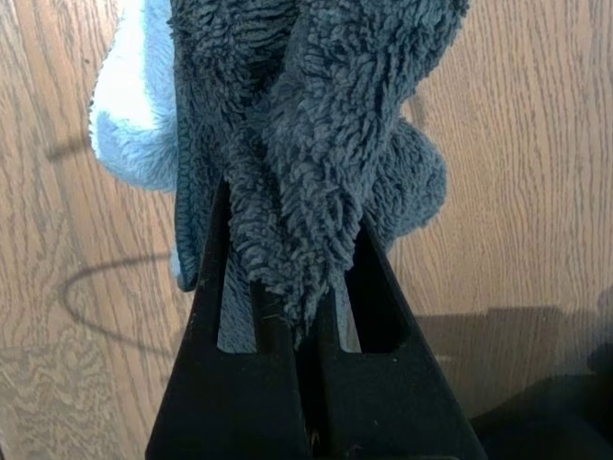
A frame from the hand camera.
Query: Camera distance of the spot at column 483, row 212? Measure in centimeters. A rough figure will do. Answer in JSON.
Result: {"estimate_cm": 50}
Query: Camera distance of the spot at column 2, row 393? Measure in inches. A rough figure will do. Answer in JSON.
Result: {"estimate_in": 22}
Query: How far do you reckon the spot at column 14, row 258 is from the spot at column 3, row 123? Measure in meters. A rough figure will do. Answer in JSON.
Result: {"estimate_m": 0.12}
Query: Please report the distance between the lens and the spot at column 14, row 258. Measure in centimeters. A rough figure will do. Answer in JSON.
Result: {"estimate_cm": 49}
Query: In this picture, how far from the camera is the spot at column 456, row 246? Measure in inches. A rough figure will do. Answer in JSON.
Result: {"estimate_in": 20}
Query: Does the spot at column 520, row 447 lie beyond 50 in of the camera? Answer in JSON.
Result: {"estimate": false}
